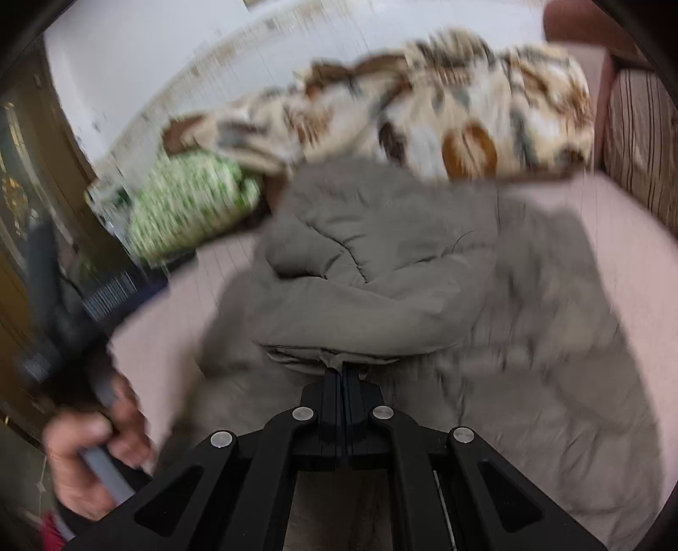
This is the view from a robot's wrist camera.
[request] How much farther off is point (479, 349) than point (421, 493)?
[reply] approximately 16.3 cm
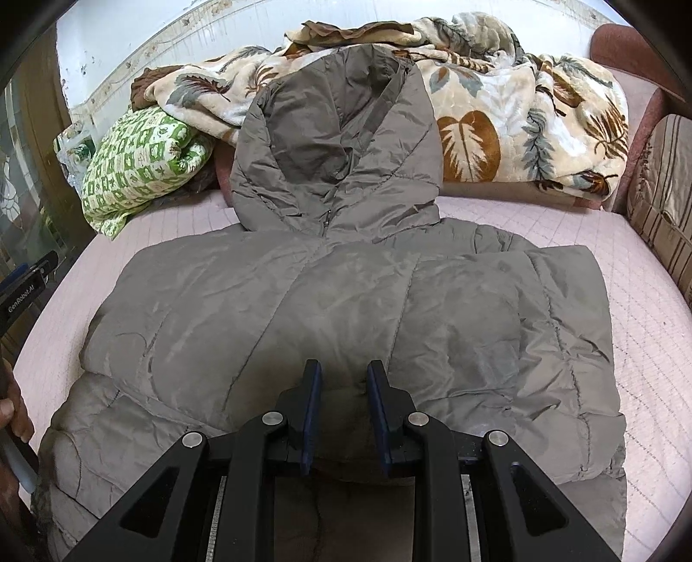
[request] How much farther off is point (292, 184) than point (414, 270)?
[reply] approximately 17.8 cm
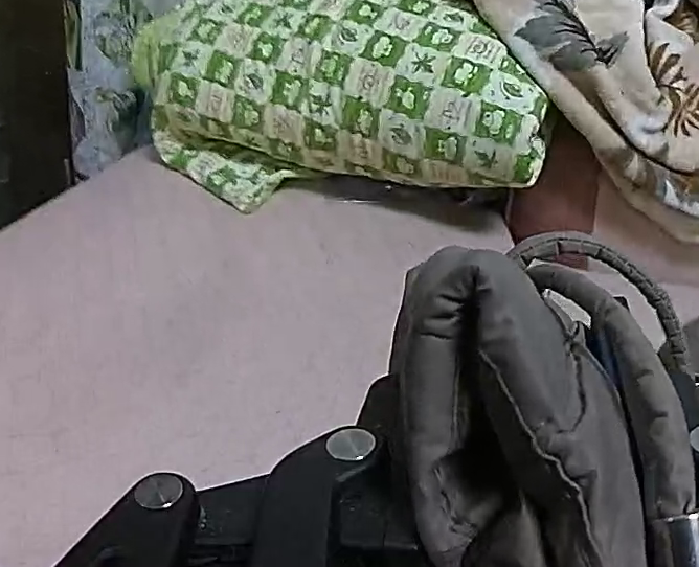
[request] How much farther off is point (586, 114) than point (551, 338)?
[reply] approximately 53.9 cm
